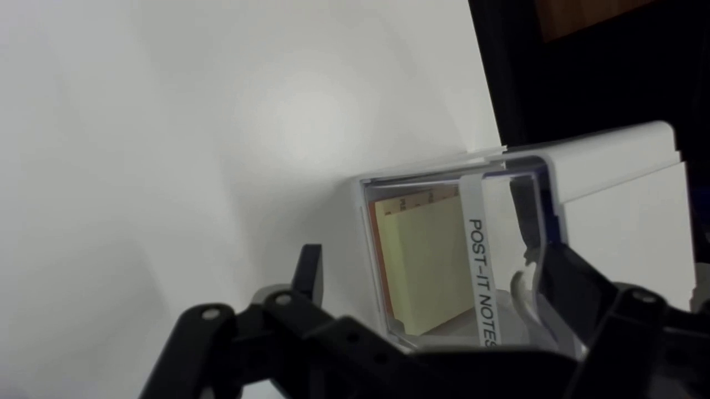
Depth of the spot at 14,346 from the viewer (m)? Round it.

0.17 meters

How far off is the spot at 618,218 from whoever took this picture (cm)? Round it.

17 centimeters

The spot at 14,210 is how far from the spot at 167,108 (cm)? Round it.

8 centimeters

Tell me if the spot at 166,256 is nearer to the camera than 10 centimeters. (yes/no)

no

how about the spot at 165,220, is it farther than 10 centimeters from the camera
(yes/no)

yes

